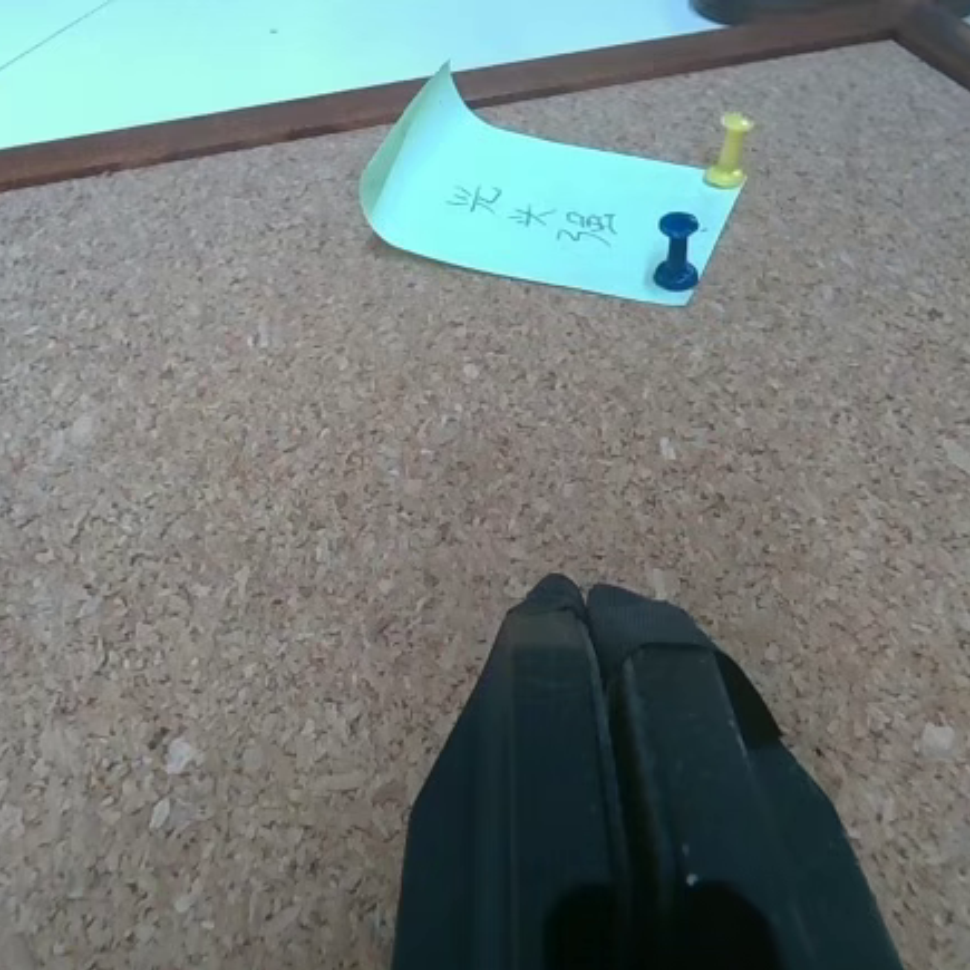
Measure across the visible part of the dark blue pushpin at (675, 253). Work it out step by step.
Physical span ≈ 1.4 cm
Edges: (675, 212), (675, 291)
Span in the image = 291 − 212 = 79 px
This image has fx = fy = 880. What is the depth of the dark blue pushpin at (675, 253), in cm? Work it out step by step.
Depth = focal length × physical span / span in the image = 880 × 1.4 / 79 = 15.6 cm
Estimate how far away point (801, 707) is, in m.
0.102
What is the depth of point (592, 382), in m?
0.144
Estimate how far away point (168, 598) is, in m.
0.119
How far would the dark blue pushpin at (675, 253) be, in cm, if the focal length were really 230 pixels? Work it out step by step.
Depth = focal length × physical span / span in the image = 230 × 1.4 / 79 = 4.1 cm
